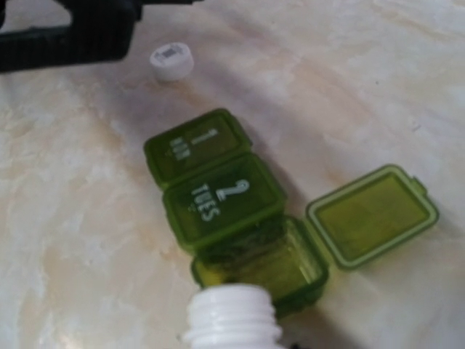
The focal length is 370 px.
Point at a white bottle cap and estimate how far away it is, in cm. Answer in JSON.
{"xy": [172, 60], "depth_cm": 21.3}
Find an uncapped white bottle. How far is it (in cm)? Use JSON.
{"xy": [231, 316], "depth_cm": 8.4}
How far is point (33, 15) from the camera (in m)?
0.347
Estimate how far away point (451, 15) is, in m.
0.212
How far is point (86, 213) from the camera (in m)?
0.170
